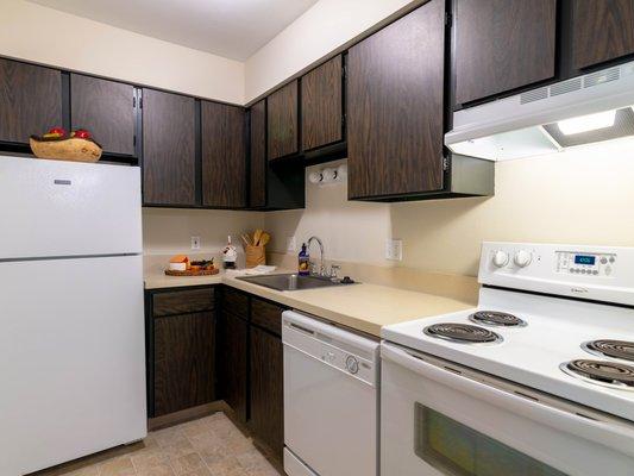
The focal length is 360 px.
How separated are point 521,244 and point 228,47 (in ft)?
7.73

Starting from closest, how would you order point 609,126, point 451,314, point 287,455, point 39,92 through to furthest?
point 609,126 < point 451,314 < point 287,455 < point 39,92

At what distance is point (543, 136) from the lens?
1.18 m

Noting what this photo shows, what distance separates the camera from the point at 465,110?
1.26m

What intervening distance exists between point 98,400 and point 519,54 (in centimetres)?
239

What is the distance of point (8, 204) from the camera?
1668 mm

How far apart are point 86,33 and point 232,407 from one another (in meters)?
2.47

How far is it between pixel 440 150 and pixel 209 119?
6.01 feet

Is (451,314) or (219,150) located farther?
(219,150)

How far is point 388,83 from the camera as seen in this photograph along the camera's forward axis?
5.09 feet

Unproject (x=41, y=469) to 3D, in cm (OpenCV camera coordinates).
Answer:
(-135, 113, 178)

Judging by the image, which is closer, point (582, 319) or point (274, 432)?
point (582, 319)

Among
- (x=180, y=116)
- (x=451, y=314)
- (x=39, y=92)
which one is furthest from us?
(x=180, y=116)

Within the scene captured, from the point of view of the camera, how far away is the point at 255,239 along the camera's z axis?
9.60ft

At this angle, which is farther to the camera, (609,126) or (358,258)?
(358,258)

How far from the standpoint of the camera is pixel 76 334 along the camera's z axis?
6.04ft

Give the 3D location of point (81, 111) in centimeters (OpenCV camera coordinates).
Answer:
(-140, -75, 217)

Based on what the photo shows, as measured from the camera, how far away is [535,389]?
0.79 meters

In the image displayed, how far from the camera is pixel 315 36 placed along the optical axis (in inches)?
80.6

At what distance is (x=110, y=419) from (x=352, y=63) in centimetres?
221

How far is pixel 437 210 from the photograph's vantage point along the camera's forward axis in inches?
67.7

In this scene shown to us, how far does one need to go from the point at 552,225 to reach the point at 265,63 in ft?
6.89

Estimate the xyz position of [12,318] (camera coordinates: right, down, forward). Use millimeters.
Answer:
(-1414, 373, 1695)
